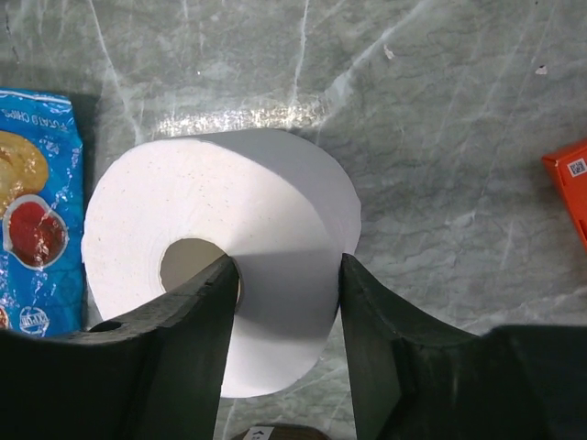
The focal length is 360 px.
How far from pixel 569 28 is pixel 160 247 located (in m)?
0.215

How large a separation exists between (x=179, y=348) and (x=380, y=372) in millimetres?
43

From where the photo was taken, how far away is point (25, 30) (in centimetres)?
24.5

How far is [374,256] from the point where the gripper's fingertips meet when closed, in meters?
0.094

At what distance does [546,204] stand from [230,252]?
17.4 cm

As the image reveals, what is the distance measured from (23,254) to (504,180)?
0.336 metres

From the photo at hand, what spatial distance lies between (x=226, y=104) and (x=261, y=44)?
0.041 metres

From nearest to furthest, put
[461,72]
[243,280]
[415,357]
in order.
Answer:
[415,357], [243,280], [461,72]

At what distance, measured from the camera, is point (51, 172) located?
0.255 meters

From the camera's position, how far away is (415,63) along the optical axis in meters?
0.194

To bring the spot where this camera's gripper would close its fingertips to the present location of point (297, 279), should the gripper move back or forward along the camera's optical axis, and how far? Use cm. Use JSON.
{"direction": "back", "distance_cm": 1.8}

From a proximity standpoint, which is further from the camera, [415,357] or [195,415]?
[195,415]

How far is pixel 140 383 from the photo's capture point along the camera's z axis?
0.061 m

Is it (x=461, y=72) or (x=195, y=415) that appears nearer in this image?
(x=195, y=415)

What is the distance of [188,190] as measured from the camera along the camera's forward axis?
13.0 cm

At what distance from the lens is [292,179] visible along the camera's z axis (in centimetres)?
12.6

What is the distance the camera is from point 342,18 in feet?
0.644

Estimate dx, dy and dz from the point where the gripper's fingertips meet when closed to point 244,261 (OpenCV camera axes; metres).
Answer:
(-0.015, -0.002, -0.016)

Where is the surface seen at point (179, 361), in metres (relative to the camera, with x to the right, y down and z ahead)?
(-0.027, 0.032, 0.079)

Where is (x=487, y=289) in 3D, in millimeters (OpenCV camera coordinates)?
(113, 43, 216)

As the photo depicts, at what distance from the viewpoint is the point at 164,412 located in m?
0.073

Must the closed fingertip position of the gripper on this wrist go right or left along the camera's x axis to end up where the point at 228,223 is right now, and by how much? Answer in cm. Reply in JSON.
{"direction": "left", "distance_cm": 2.1}

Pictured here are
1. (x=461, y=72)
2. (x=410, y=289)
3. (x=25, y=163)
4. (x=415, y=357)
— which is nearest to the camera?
(x=415, y=357)

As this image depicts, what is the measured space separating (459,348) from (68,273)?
0.308 meters

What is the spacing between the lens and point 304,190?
4.96 inches

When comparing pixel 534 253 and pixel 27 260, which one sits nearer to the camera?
pixel 534 253

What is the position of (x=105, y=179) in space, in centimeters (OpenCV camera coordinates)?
(-7.4, -1.5, 13.7)
